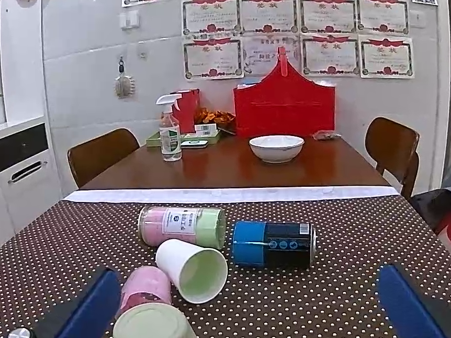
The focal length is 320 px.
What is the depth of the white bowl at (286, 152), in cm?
94.7
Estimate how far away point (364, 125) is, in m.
1.486
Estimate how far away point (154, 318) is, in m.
0.221
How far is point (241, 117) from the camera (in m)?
1.323
